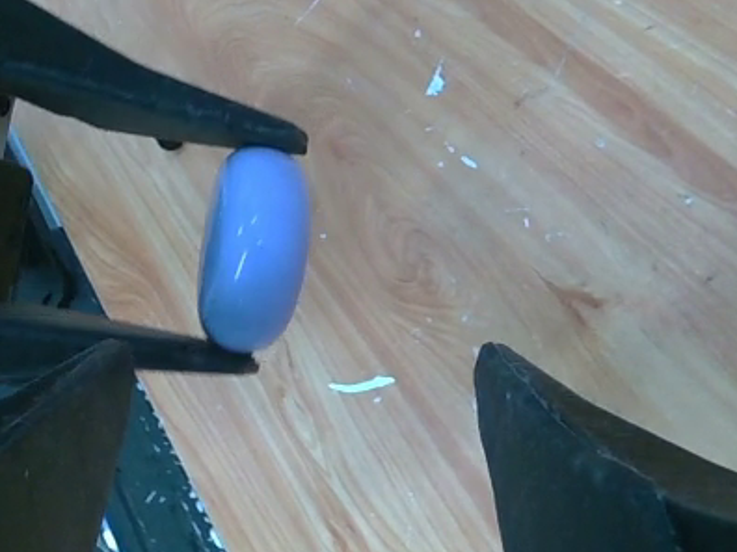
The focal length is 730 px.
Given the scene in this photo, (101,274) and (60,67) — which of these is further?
(101,274)

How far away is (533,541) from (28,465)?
7.2cm

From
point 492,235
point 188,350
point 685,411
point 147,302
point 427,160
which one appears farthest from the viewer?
point 147,302

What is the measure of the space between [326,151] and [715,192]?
0.173m

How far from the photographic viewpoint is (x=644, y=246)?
26.3 cm

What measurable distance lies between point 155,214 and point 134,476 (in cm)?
14.7

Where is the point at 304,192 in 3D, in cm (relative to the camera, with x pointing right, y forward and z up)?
(-1.4, 15.9, 1.8)

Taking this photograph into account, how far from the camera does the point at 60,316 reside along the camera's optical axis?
160mm

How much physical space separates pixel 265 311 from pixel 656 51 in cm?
19.5

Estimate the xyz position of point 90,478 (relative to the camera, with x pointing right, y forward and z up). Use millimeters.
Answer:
(-46, 119, -34)

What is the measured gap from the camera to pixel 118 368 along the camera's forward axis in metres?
0.134

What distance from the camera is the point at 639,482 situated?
0.266 ft

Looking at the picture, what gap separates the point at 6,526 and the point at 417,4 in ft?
0.981

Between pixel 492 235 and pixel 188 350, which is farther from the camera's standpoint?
pixel 492 235

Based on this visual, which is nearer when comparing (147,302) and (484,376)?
(484,376)

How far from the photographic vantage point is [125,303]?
414 millimetres

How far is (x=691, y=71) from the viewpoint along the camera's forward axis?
263 millimetres

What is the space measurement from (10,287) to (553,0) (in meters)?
0.232

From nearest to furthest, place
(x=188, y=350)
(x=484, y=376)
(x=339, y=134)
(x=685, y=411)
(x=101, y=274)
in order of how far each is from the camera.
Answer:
(x=484, y=376) < (x=188, y=350) < (x=685, y=411) < (x=339, y=134) < (x=101, y=274)

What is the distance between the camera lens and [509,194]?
0.294 meters

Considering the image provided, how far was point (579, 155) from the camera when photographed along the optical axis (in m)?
0.281

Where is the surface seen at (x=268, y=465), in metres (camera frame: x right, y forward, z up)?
(-0.047, 0.340, -0.089)

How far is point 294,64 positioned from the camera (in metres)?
0.370
